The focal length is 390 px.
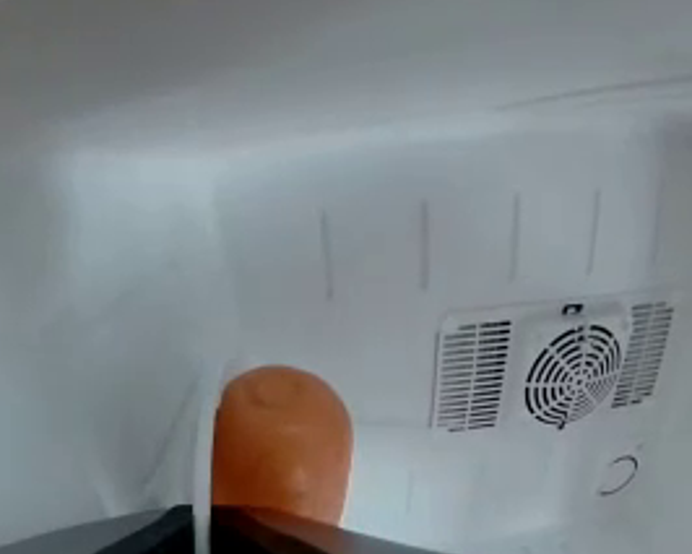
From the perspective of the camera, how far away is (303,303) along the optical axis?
0.254 meters

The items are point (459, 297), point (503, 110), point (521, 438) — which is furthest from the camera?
point (521, 438)

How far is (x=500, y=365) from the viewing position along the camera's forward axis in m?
0.286

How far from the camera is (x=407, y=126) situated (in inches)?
9.01

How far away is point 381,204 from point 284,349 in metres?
0.112

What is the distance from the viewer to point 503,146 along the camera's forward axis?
0.242 m

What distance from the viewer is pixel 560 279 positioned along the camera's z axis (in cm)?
27.2

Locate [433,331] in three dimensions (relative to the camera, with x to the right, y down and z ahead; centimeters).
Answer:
(5.9, 3.6, 27.2)

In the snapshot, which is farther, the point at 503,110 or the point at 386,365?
the point at 386,365

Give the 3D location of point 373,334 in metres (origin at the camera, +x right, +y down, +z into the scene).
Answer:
(0.019, 0.038, 0.268)

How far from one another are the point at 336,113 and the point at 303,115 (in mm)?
18

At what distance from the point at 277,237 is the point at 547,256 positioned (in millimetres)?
176

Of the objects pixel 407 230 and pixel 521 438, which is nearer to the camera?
pixel 407 230

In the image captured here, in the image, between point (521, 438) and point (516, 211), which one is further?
point (521, 438)

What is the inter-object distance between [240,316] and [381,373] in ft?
0.346

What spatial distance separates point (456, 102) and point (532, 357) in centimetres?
17.7

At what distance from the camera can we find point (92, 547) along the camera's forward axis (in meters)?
0.060

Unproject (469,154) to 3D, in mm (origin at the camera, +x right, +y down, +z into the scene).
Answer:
(75, -71, 241)

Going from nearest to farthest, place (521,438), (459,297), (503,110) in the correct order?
(503,110)
(459,297)
(521,438)

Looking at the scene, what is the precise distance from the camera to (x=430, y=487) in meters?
0.315

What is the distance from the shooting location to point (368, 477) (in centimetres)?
30.6

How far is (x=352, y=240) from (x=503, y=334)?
12.5cm

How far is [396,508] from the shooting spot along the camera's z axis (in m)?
0.319
